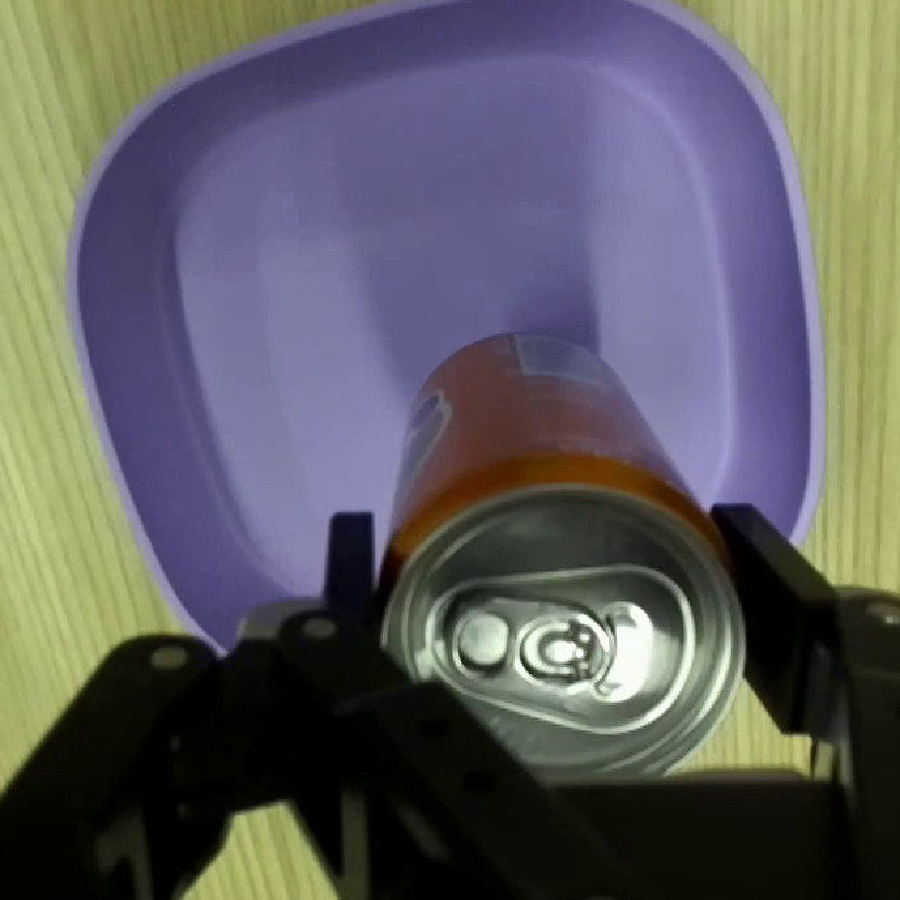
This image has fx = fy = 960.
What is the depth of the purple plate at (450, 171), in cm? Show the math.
True size ≈ 18.8 cm
Edges: (82, 368), (806, 230)
Size in the image = √((806 - 82)² + (368 - 230)²) = 737 px
Depth = focal length × true size / size in the image = 960 × 18.8 / 737 = 24.5 cm
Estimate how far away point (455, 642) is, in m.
0.149
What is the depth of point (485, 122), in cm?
25.1
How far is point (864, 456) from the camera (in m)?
0.270
